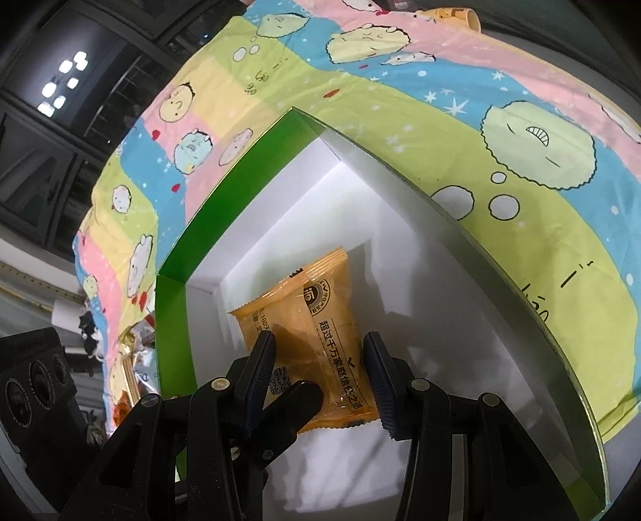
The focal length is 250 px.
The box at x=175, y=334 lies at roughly 7.0 inches from the camera.
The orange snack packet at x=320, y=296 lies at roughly 4.6 inches from the camera.
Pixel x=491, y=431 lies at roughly 1.9 inches from the camera.
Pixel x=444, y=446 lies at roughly 1.9 inches from the camera.
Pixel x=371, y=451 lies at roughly 4.5 inches from the camera.
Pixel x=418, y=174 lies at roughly 6.6 inches from the camera.
